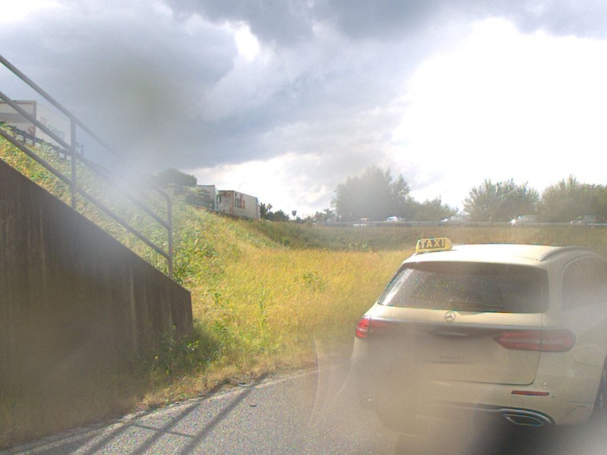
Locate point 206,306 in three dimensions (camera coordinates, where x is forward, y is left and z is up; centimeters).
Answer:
(1371, 147, -113)

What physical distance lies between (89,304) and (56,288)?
64cm

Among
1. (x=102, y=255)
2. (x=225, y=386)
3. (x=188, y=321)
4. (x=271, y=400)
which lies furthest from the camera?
(x=188, y=321)

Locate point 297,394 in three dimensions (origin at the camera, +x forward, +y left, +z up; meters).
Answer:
(8.96, 0.06, -1.57)

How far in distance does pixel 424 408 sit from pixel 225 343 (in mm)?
6798

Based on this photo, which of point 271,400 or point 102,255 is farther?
point 102,255

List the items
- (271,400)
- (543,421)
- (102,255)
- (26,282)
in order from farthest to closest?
(102,255), (26,282), (271,400), (543,421)

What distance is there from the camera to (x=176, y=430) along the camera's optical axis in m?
7.27

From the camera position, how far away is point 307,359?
11391mm

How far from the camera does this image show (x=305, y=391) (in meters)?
9.08

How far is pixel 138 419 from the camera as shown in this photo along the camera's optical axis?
7.73 m

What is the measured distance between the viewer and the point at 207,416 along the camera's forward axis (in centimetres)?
778

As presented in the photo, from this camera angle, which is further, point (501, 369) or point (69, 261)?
point (69, 261)

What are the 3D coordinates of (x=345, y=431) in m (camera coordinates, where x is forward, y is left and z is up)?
(6.59, -0.31, -1.41)

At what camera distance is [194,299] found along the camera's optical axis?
13.6m

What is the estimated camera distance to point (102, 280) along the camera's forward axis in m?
11.3

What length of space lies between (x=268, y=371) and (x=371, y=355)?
13.1 feet

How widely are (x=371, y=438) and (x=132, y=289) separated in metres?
5.84

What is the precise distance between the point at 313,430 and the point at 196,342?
469 centimetres

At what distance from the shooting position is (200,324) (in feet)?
43.0

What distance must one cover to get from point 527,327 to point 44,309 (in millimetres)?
6155

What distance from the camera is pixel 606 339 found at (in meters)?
6.70

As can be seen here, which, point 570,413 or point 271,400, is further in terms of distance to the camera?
point 271,400
